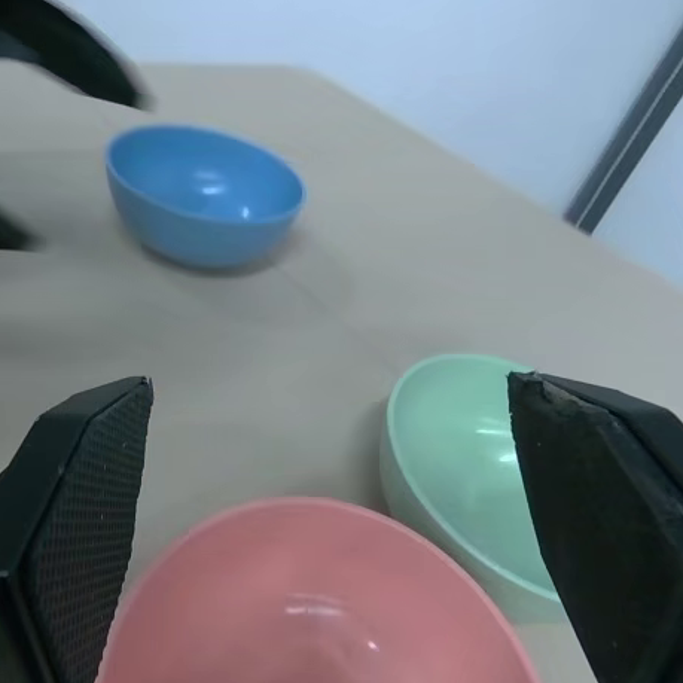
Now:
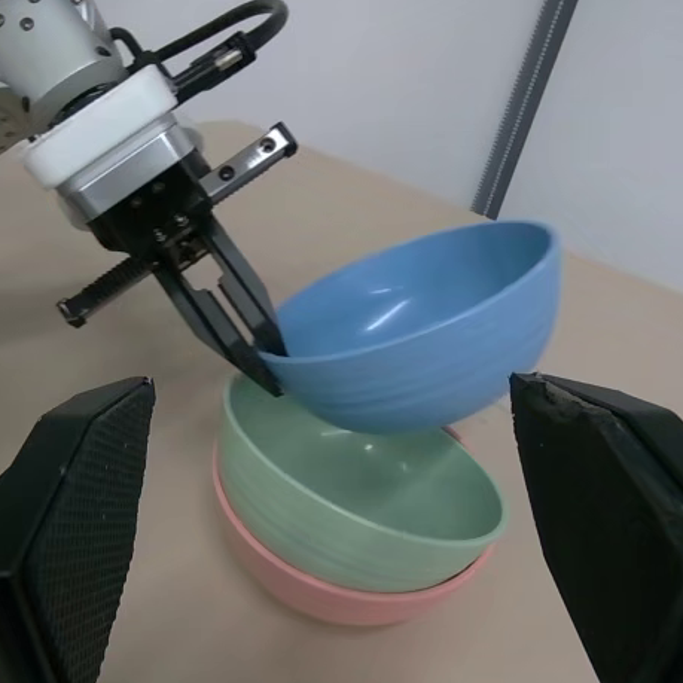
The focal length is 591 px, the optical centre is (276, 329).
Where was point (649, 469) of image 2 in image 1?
on the gripper
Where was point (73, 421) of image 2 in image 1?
on the gripper
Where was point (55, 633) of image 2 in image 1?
on the gripper
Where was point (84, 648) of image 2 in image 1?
on the gripper
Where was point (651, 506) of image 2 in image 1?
on the gripper
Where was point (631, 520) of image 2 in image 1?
on the gripper
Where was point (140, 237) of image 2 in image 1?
moved
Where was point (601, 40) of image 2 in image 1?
out of view
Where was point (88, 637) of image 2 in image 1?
on the gripper
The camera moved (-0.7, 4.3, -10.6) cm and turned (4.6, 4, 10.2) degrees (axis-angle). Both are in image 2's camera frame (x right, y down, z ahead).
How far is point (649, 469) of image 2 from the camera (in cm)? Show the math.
Match in image 1: it moves with the camera, so can't triangulate
Estimated depth ≈ 6.5 cm
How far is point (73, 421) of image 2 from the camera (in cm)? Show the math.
Match in image 1: it moves with the camera, so can't triangulate
Estimated depth ≈ 7.6 cm
